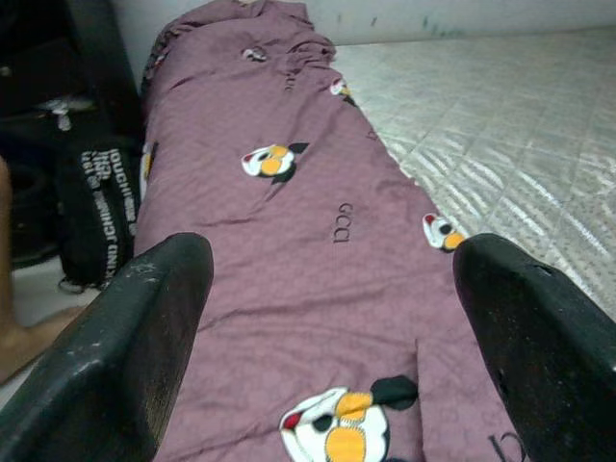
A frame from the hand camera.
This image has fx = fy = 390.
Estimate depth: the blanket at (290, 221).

587 mm.

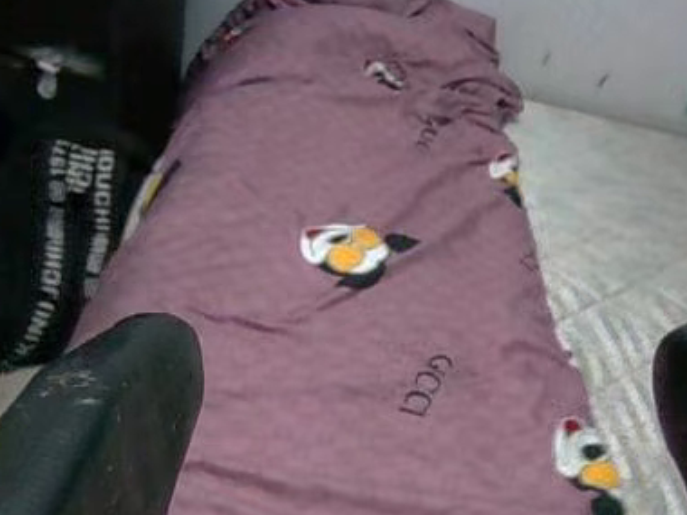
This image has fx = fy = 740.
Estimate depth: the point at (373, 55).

1170 mm.

